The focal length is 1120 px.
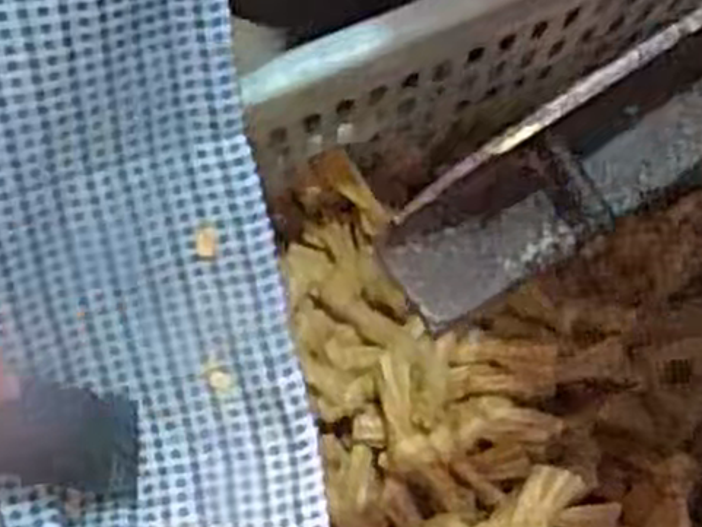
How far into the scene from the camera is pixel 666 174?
0.894 ft

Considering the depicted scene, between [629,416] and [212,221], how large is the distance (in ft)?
1.02

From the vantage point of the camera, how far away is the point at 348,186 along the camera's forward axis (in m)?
0.58

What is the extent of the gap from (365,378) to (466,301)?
26.9cm

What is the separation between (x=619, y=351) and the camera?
0.58 metres

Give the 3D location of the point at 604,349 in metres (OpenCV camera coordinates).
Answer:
(0.130, 0.044, 0.575)

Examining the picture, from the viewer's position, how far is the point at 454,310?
268mm

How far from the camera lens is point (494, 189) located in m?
0.27

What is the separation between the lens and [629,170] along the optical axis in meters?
0.27

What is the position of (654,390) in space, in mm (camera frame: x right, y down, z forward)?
(164, 68, 607)

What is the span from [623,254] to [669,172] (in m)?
0.39

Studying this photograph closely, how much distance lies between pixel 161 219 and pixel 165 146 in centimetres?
2.5

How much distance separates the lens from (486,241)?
0.27 metres

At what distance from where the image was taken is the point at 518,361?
55.8 cm

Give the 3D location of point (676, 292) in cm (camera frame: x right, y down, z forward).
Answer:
(18.9, 1.7, 64.9)

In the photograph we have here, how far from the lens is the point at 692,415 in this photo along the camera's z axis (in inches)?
25.12

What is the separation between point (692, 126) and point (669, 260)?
39.1 cm
